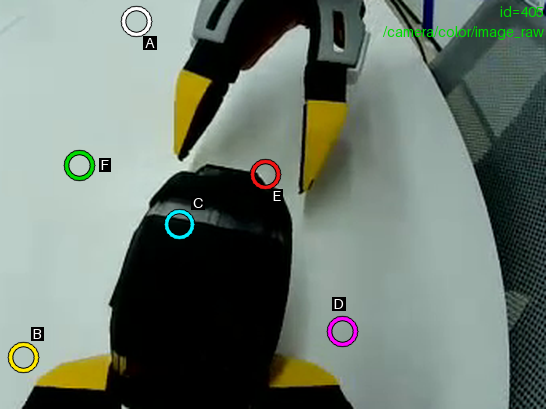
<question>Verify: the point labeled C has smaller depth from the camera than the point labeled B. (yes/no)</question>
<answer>yes</answer>
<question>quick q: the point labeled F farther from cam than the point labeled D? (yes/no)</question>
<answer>yes</answer>
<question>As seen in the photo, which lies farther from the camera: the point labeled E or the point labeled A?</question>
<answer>point labeled A</answer>
